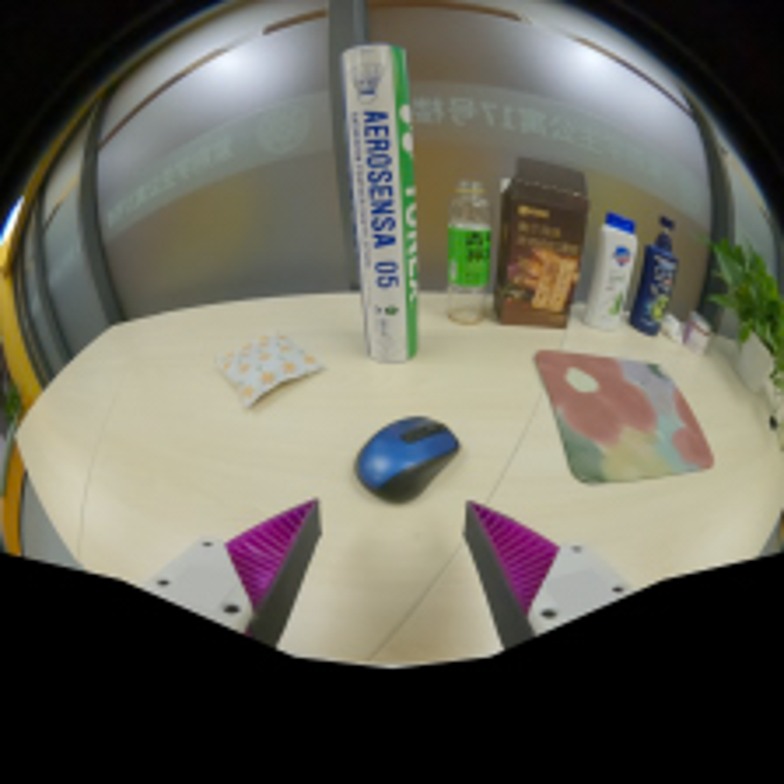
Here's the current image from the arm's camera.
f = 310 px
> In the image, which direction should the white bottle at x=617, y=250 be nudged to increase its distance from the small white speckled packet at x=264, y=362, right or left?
right
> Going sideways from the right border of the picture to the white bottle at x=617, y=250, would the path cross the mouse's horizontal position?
no
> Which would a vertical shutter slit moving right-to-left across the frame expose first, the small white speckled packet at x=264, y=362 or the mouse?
the mouse
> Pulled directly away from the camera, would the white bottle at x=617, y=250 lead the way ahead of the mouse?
yes
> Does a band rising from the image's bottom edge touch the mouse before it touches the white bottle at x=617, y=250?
yes
